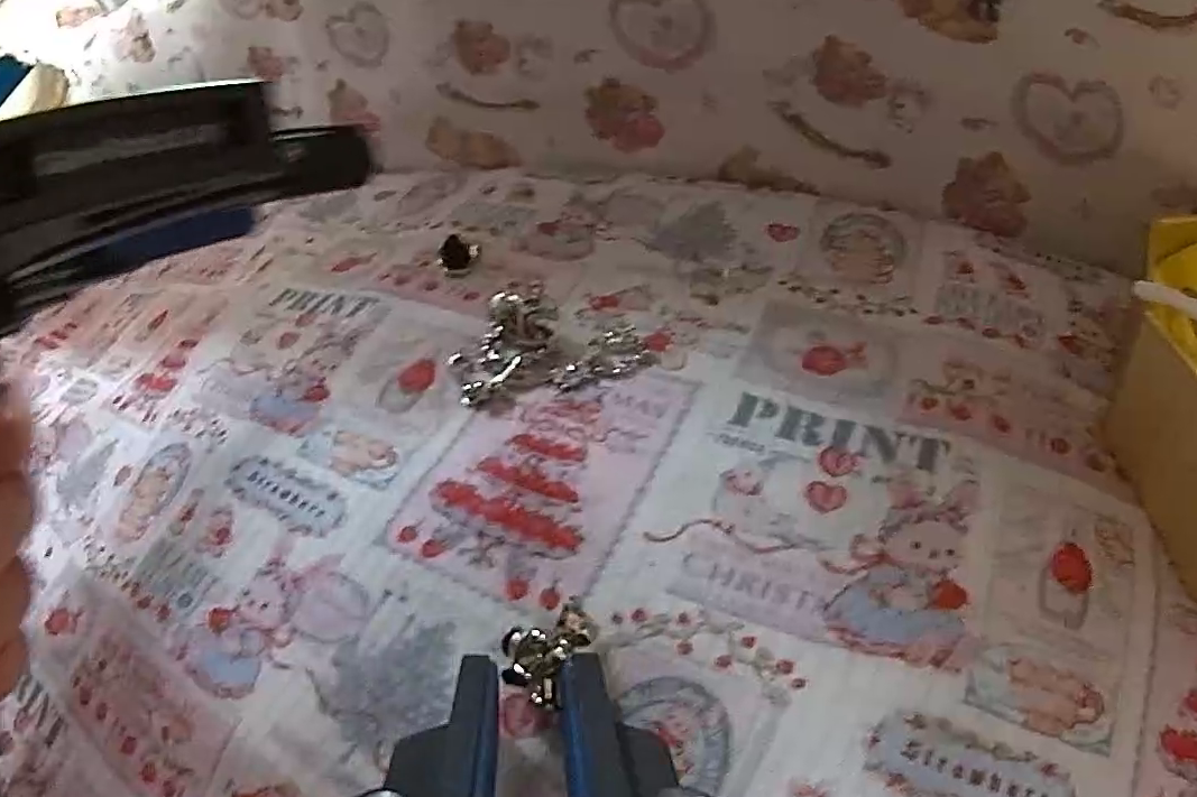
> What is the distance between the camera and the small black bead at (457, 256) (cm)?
approximately 22.3 cm
